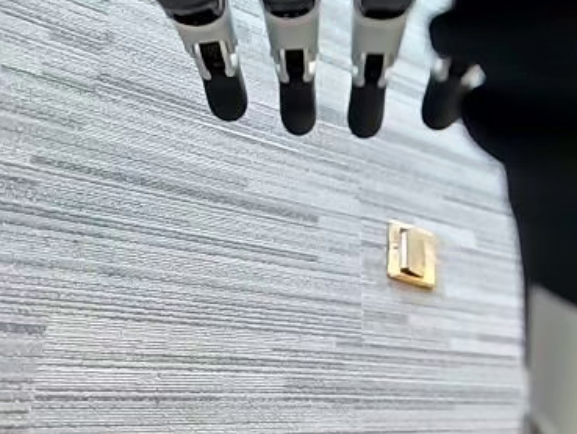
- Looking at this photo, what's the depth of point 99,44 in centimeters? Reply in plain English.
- The camera depth at point 99,44 is 72.8 centimeters.
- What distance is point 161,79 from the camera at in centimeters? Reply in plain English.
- From the viewpoint of this photo, point 161,79 is 74.8 centimeters away.
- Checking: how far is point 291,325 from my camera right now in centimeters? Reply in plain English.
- From the viewpoint of this photo, point 291,325 is 73.8 centimeters away.
